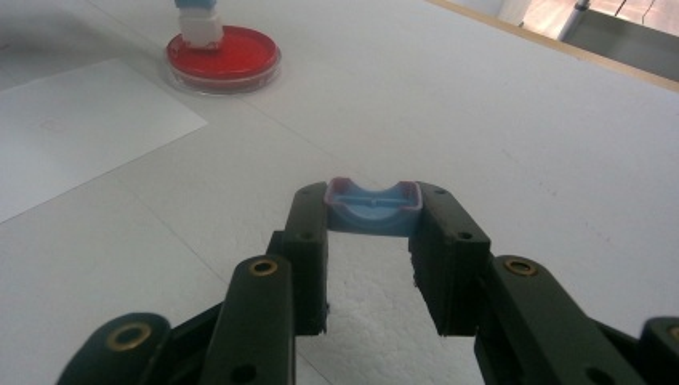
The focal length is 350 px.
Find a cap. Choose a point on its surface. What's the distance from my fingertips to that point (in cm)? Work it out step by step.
Where the fingertips would meet: pixel (366, 212), depth ≈ 11.2 cm
Cap: pixel (372, 209), depth ≈ 8.2 cm
Forward = object depth - fingertip depth = 8.2 - 11.2 = -3.0 cm
Right of the fingertips ≈ -0.1 cm
Down from the fingertips ≈ -0.2 cm
Straight-line distance = sqrt(forward^2 + right^2 + down^2) = sqrt((-3.0)^2 + (-0.1)^2 + (-0.2)^2) = 3.0 cm
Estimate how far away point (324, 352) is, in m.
0.13
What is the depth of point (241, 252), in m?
0.15
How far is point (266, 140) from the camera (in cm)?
20.5
